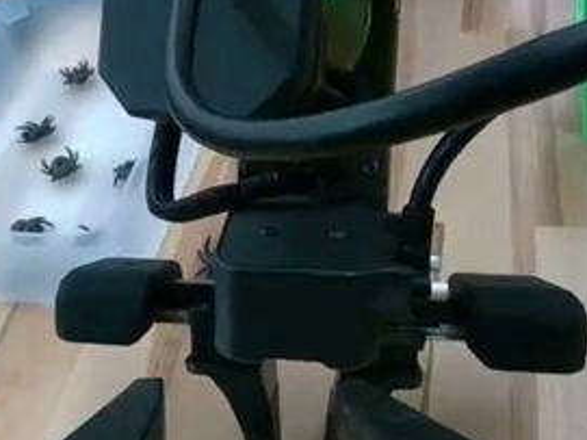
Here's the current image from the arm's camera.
- sensor-to-pixel (310,369) distance: 13.0in.
- depth excess of pixel (76,9) over pixel (35,193): 3.9in.
- nearer of pixel (107,438) and pixel (248,237): Pixel (107,438).
- pixel (248,237) to pixel (360,339) straight line: 1.7in.
- pixel (126,46) depth: 7.0in.
